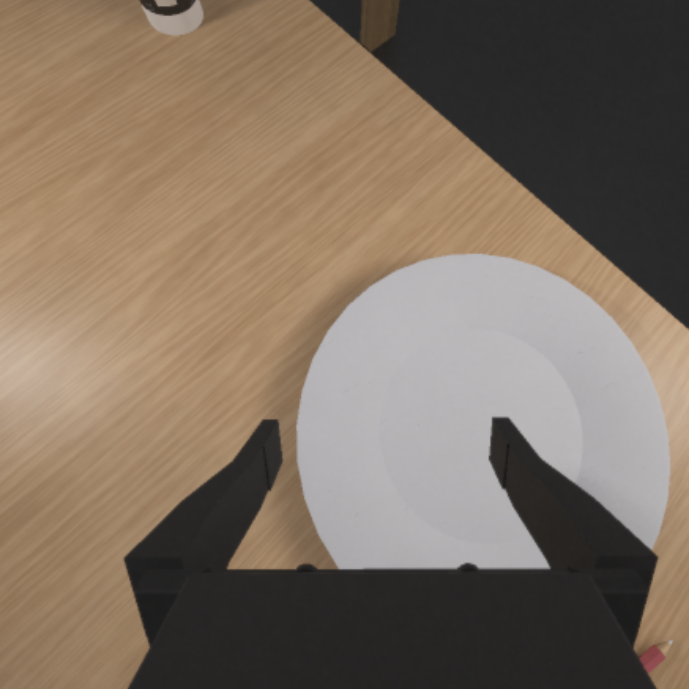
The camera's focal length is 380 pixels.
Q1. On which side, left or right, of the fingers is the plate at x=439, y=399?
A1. Right, no doubt.

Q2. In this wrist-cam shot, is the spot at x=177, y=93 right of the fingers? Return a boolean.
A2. false

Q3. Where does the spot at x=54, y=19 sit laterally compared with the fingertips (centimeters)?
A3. Something like 26.1 centimeters left.

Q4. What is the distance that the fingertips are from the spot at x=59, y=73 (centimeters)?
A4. It measures 37.0 centimeters.

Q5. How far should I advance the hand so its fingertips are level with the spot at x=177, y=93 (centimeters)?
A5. Roughly 20.0 centimeters ahead of the tips.

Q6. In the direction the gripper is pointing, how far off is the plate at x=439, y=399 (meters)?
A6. I'd say 0.094 meters.

